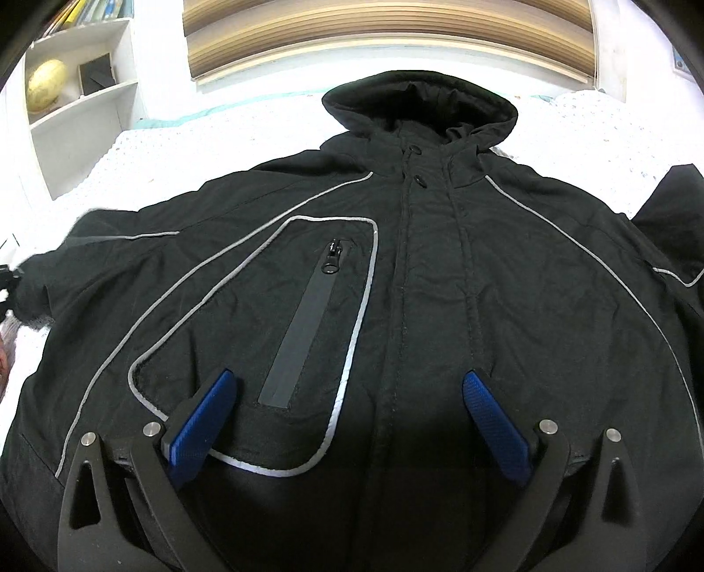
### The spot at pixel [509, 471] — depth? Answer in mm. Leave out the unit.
57

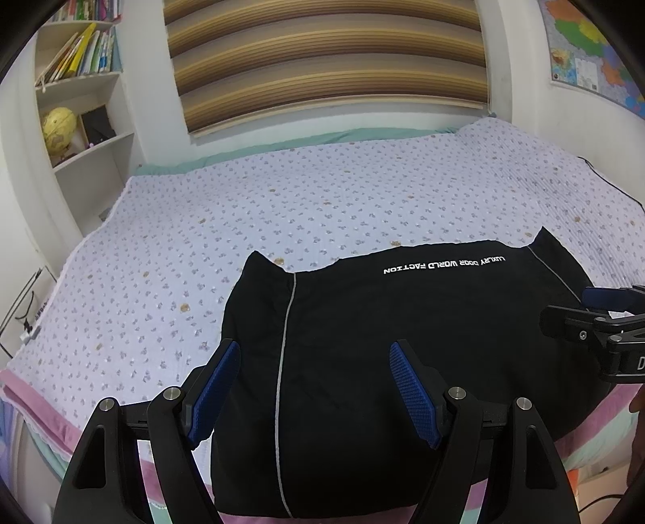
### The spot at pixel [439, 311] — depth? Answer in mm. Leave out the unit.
236

